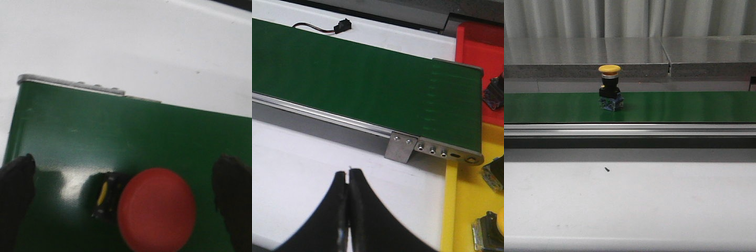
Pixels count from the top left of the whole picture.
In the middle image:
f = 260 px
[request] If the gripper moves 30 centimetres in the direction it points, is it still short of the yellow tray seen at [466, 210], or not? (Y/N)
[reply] N.
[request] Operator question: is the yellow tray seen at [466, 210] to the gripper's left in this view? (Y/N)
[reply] N.
